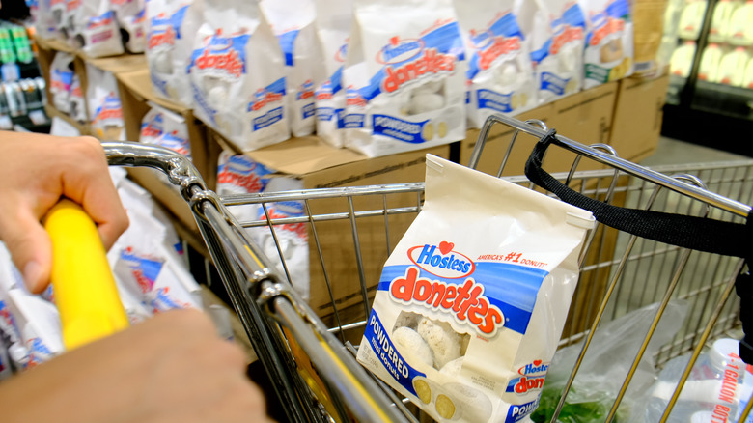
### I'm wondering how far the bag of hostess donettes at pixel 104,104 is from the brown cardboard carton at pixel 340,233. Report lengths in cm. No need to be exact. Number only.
86

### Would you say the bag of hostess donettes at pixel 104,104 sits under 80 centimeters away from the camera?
No

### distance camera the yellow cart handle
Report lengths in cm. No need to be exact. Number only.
59

